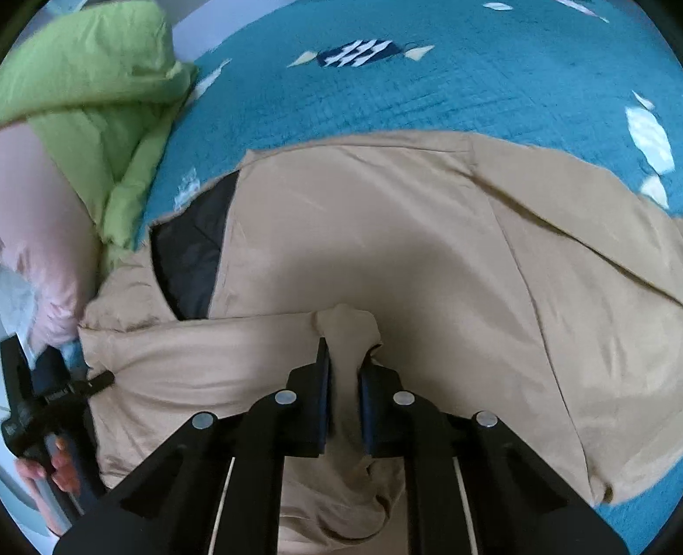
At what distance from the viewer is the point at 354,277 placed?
5.34 inches

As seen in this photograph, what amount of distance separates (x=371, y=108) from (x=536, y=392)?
0.760 feet

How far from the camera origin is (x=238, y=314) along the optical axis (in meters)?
0.158

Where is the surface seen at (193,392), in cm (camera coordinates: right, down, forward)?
(-9.9, 7.6, 14.7)

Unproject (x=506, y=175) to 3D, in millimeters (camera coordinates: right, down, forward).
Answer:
(85, -53, 113)

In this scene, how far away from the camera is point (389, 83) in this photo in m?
0.198

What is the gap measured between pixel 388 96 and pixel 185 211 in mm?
213

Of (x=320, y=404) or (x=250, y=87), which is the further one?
(x=250, y=87)

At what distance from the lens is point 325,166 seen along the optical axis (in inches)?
5.91

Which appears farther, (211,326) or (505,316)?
(211,326)

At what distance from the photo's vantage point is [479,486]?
49 millimetres

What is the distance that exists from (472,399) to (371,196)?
0.367 feet

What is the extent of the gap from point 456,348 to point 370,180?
3.77 inches

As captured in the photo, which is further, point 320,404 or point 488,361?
point 488,361

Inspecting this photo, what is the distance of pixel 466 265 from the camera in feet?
0.374

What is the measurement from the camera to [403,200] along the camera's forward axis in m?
0.131

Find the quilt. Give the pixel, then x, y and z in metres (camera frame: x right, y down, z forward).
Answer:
(427,82), at (0.077, -0.174, 0.184)

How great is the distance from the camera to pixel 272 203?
0.162 meters

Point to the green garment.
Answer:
(87, 91)
